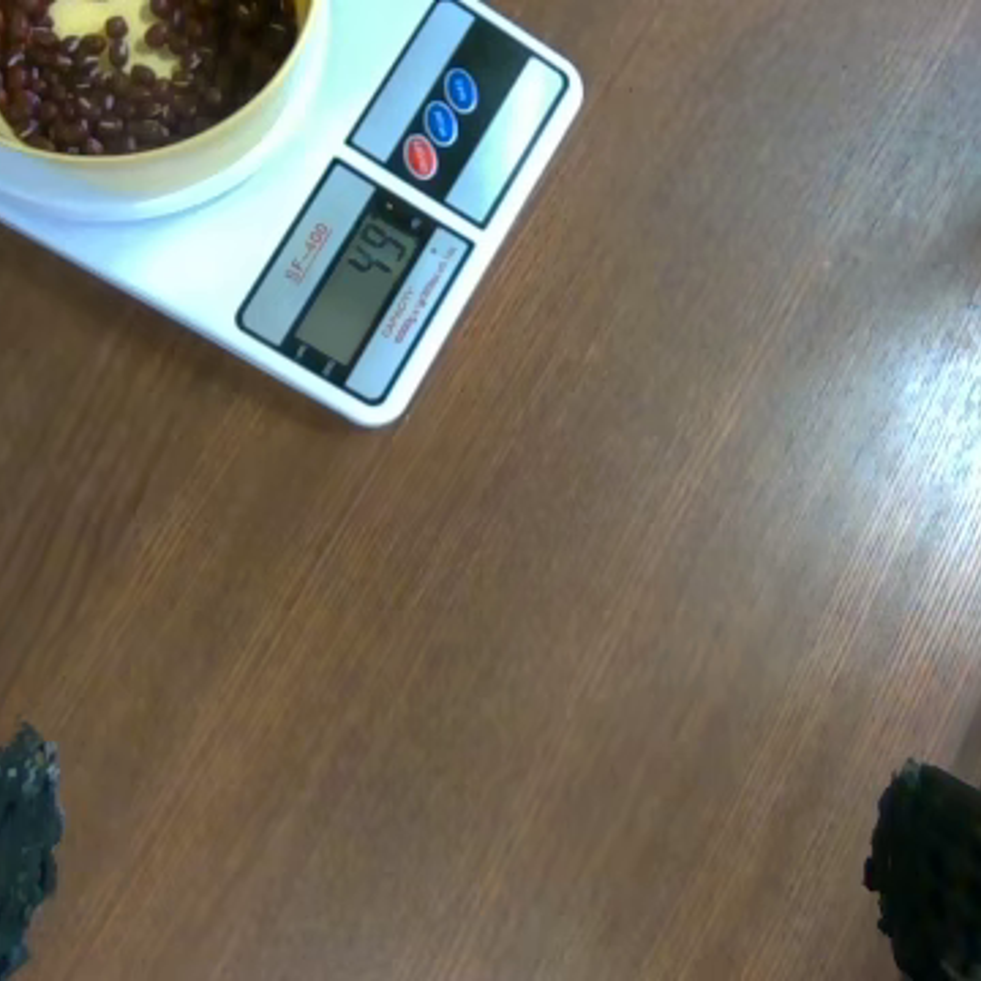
For alignment with the scale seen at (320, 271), is a left correction of the hand required?
a) No
b) Yes
=> b)
Vertical misalignment, gripper frame, to the scale: how much and which way?
=> up 0.8cm
I'd like the distance from the camera to the scale.
a) 15.3cm
b) 4.1cm
c) 7.9cm
d) 29.7cm
=> d)
